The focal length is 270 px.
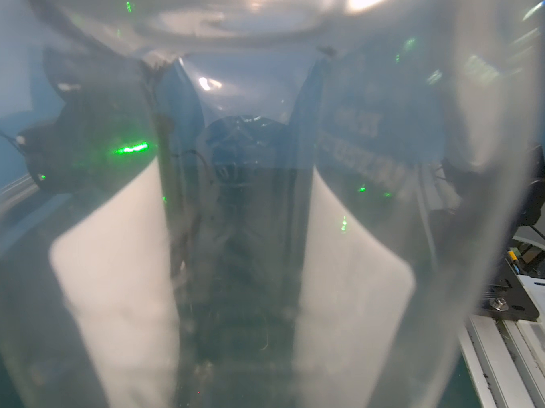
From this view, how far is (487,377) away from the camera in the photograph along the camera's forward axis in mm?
276

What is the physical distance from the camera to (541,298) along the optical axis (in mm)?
344

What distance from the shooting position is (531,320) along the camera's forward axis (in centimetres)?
32.1

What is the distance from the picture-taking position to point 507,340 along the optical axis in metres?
0.307

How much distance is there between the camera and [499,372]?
0.280m

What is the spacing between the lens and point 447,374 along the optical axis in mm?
289

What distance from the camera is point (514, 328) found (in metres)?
0.318

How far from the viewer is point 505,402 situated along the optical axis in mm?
260

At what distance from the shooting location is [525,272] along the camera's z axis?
37.0 cm
